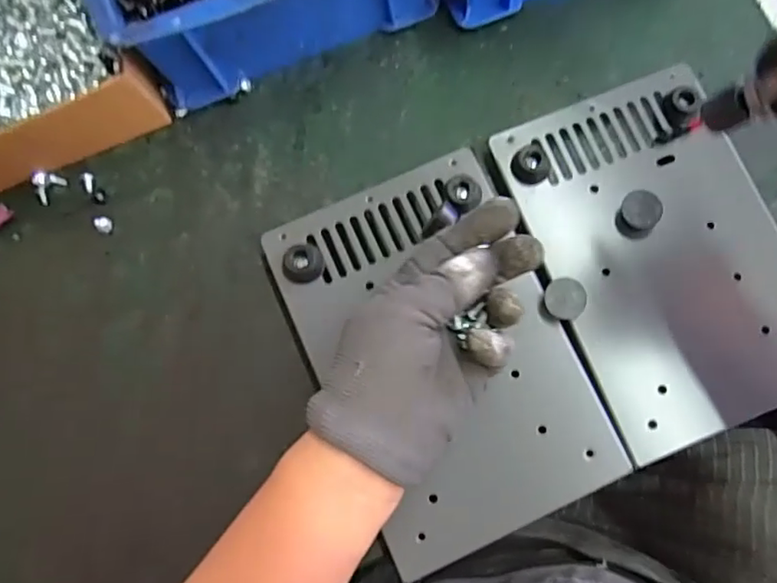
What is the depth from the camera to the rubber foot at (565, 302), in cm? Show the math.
Opposite edges: (565, 277), (565, 322)
Actual span across the view: about 2.8 cm
Span in the image = 322 - 277 = 45 px
Focal length: about 590 px
Distance from the camera = focal length * actual span / span in the image = 590 * 2.8 / 45 = 36.7 cm
